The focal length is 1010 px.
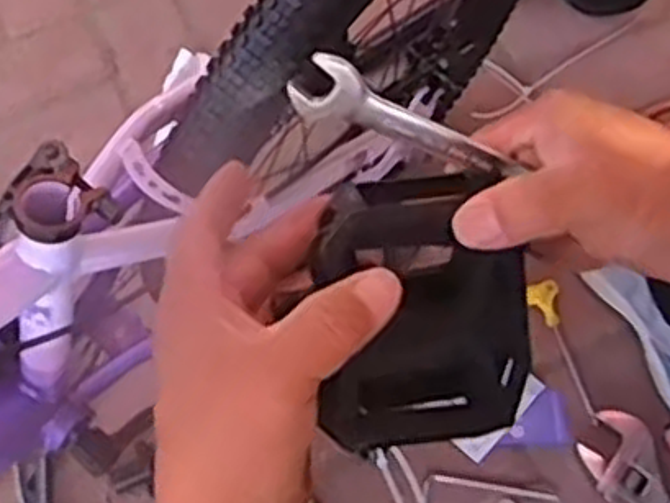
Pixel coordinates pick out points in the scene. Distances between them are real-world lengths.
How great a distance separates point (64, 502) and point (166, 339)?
0.634 metres

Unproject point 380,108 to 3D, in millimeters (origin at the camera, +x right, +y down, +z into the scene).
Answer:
(20, -63, 444)

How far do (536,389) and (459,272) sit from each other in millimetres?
571

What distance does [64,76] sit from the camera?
3.745ft

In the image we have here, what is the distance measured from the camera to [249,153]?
641mm

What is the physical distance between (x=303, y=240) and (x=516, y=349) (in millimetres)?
107

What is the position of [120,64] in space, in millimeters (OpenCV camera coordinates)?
(-245, -213, 1142)

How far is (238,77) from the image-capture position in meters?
0.627

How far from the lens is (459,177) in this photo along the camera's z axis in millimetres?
461

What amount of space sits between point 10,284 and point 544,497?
22.84 inches

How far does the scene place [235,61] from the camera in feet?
2.049

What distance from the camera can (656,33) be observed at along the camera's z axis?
111.7 centimetres

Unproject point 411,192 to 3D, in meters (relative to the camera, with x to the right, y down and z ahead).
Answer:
(0.035, -0.027, 0.460)

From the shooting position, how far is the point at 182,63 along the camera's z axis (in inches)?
43.45

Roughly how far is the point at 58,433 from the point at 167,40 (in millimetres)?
564

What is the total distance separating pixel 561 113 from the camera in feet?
1.461

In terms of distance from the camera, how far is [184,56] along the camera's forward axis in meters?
1.106
